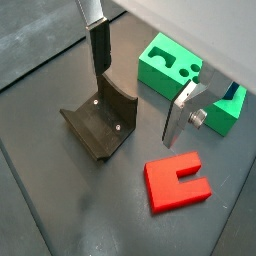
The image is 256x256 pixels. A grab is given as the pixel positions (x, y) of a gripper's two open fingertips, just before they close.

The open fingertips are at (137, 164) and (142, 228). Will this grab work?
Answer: No

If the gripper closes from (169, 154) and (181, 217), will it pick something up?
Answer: Yes

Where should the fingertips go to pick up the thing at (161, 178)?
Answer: [[166, 155], [183, 215]]

